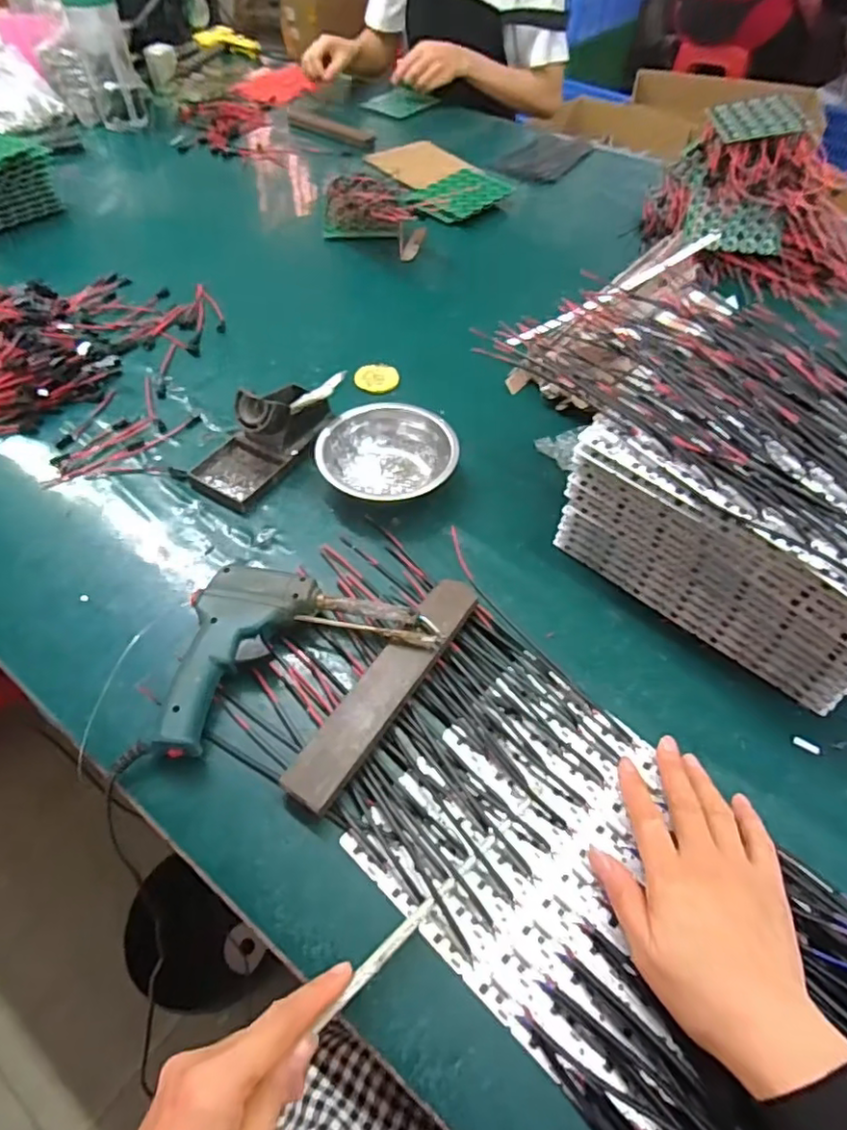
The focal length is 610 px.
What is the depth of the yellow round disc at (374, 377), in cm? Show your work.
Opposite edges: (353, 379), (400, 379)
Actual size ≈ 5.2 cm
Size in the image = 400 - 353 = 47 px
Depth = focal length × actual size / size in the image = 610 × 5.2 / 47 = 67.5 cm
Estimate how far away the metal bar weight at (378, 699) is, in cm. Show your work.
Opposite edges: (465, 583), (296, 803)
Actual size ≈ 20.2 cm
Size in the image = √((465 - 296)² + (803 - 583)²) = 277 px
Depth = focal length × actual size / size in the image = 610 × 20.2 / 277 = 44.5 cm
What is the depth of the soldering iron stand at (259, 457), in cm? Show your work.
Opposite edges: (295, 384), (223, 505)
Actual size ≈ 13.5 cm
Size in the image = √((295 - 223)² + (505 - 384)²) = 141 px
Depth = focal length × actual size / size in the image = 610 × 13.5 / 141 = 58.4 cm
